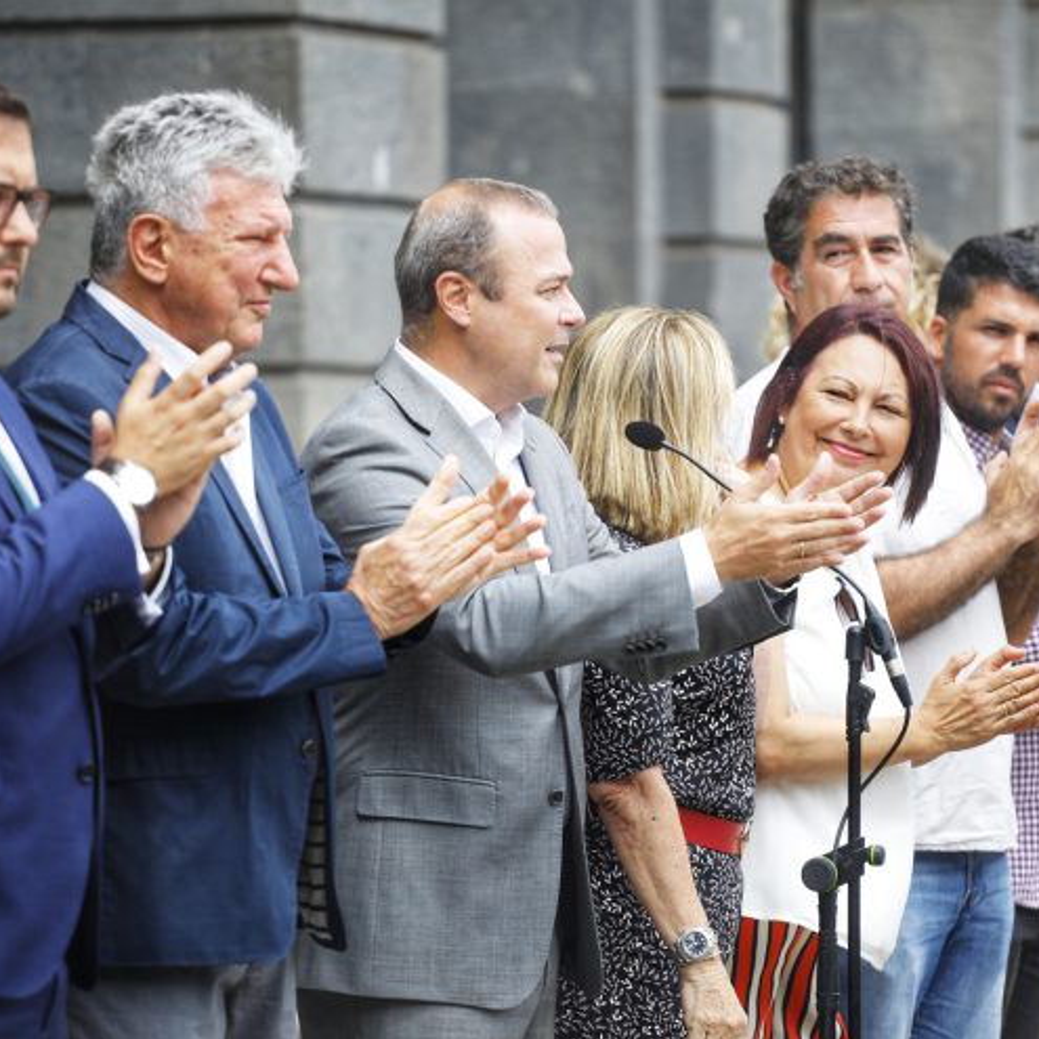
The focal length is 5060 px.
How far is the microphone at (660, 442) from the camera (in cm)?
782.0
